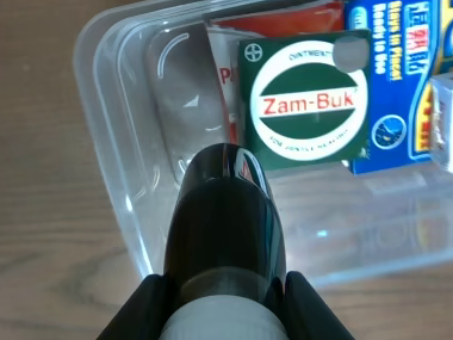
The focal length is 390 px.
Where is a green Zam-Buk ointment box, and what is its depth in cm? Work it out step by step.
Pixel: (304, 98)
Endpoints: (301, 35), (313, 162)
Span in the image = √((313 - 301)² + (162 - 35)²) = 128 px
Actual span ≈ 6.6 cm
Depth = focal length × actual span / span in the image = 390 × 6.6 / 128 = 20.1 cm
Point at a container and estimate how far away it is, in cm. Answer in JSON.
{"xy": [414, 216], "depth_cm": 28.1}
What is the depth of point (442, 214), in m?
0.281
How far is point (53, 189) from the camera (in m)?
0.258
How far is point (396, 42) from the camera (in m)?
0.212
